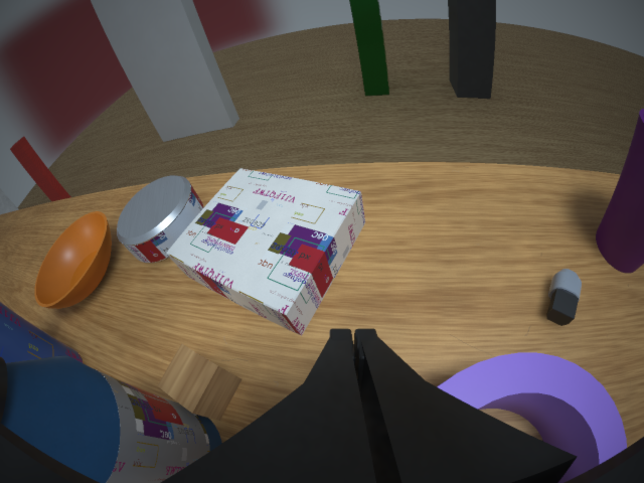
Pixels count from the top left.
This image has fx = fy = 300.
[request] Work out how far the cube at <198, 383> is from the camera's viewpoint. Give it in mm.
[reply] Roughly 136 millimetres.
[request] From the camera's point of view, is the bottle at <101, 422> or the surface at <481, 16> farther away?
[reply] The surface at <481, 16>.
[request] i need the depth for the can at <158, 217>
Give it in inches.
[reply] Roughly 9 inches.
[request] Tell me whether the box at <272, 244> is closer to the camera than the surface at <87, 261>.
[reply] Yes.
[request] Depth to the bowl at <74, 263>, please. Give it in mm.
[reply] Roughly 262 millimetres.
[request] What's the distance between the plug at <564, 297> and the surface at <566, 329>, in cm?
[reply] Roughly 2 centimetres.
